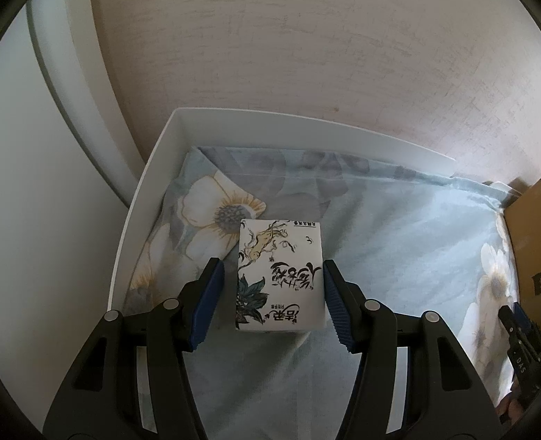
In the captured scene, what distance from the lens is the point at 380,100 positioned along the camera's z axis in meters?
0.20

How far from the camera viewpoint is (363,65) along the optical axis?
0.532ft

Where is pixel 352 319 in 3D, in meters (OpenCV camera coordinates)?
(0.031, 0.038, 0.071)

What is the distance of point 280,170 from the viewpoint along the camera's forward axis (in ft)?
0.59

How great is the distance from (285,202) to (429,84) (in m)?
0.24

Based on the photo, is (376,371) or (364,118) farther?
(364,118)

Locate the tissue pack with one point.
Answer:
(280,277)

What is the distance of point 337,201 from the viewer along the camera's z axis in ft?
0.57

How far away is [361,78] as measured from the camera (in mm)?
179

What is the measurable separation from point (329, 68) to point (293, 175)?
0.400 feet

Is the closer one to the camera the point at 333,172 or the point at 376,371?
the point at 376,371

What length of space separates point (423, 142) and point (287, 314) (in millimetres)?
321

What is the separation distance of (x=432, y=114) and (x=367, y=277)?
0.25m

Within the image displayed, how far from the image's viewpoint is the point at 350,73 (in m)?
0.17

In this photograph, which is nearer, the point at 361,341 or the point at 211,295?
the point at 361,341

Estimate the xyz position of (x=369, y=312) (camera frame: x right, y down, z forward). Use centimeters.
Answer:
(3.9, 3.6, 7.2)

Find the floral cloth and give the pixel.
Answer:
[394, 240]

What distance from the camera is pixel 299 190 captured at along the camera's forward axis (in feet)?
0.58

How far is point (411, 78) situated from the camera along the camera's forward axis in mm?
166
